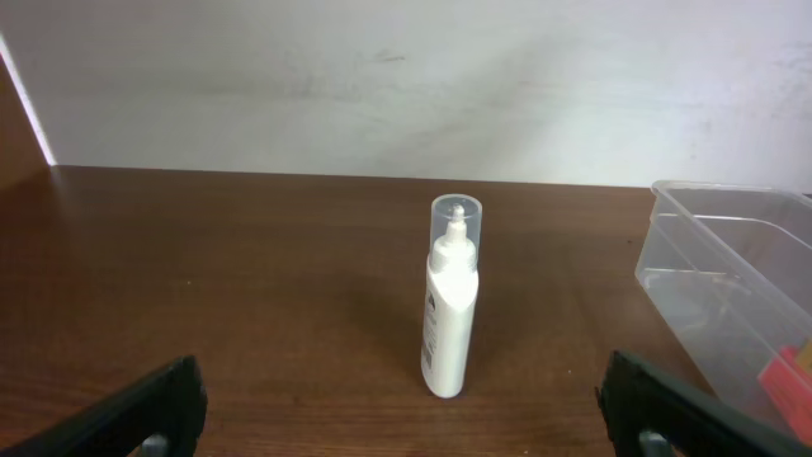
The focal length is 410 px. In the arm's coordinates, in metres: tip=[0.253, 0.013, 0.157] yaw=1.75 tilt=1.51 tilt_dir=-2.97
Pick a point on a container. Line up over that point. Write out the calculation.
Container: pixel (723, 273)
Going straight down, the gripper lands: below the picture
Error right in the picture: about 0.230 m
Error up in the picture: about 0.170 m
Picture right, in the arm's axes = (cos(yaw), sin(yaw)) = (cos(1.75), sin(1.75)) = (-0.178, 0.984)
Picture up, in the arm's axes = (-sin(yaw), cos(yaw)) = (-0.984, -0.178)
Move = error right * picture right + error up * picture up = 0.230 * (-0.178, 0.984) + 0.170 * (-0.984, -0.178) = (-0.208, 0.196) m
Target = tip + move = (0.253, 0.013) + (-0.208, 0.196) = (0.045, 0.209) m
Distance to move = sqrt((-0.208)^2 + 0.196^2) = 0.286 m
Already lined up (within 0.02 m)? 0.286 >= 0.02, so no
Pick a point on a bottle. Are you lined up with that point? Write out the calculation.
Bottle: pixel (452, 277)
Going straight down, the gripper lands: below the picture
Error right in the picture: about 0.030 m
Error up in the picture: about 0.133 m
Picture right, in the arm's axes = (cos(yaw), sin(yaw)) = (cos(1.75), sin(1.75)) = (-0.178, 0.984)
Picture up, in the arm's axes = (-sin(yaw), cos(yaw)) = (-0.984, -0.178)
Move = error right * picture right + error up * picture up = 0.030 * (-0.178, 0.984) + 0.133 * (-0.984, -0.178) = (-0.136, 0.006) m
Target = tip + move = (0.253, 0.013) + (-0.136, 0.006) = (0.117, 0.019) m
Distance to move = sqrt((-0.136)^2 + 0.006^2) = 0.136 m
Lined up (within 0.02 m)? 0.136 >= 0.02, so no
